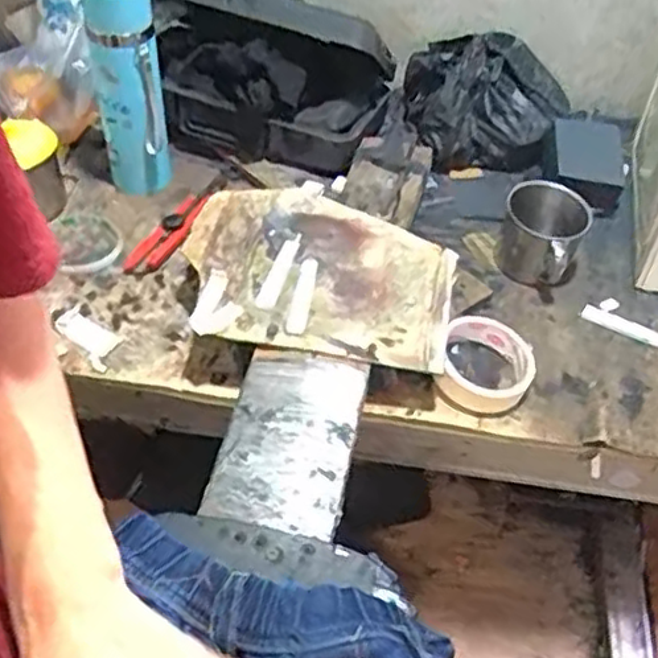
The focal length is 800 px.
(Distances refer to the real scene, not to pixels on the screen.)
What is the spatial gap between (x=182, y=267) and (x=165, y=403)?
0.143m

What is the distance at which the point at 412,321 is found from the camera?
69.6cm

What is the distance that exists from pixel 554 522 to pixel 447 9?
37.33 inches

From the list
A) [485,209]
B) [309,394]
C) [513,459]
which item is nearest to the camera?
[309,394]

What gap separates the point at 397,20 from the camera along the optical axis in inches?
42.41

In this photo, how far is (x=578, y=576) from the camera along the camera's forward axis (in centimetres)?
145.2

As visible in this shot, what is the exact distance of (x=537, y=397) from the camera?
2.361ft

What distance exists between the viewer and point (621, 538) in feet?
4.777

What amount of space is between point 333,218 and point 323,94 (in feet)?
0.541

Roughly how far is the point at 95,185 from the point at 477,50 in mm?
449

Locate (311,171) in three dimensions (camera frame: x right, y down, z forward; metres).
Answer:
(-0.020, -0.176, 0.894)

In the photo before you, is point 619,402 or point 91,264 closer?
point 619,402

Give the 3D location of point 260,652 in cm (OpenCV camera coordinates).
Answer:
(-4.1, 19.5, 48.7)

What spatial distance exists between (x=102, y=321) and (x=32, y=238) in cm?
38.3

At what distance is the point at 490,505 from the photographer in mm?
1534

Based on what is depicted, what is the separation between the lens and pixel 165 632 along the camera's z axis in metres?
0.454

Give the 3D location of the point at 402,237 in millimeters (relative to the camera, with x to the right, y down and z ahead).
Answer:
(71, -89, 772)

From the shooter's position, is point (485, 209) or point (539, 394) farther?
point (485, 209)

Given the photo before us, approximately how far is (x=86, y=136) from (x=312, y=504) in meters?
0.582

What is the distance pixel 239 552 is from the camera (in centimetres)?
54.1

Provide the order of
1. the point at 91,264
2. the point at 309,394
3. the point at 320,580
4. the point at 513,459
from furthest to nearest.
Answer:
the point at 91,264
the point at 513,459
the point at 309,394
the point at 320,580

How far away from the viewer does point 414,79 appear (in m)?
0.924
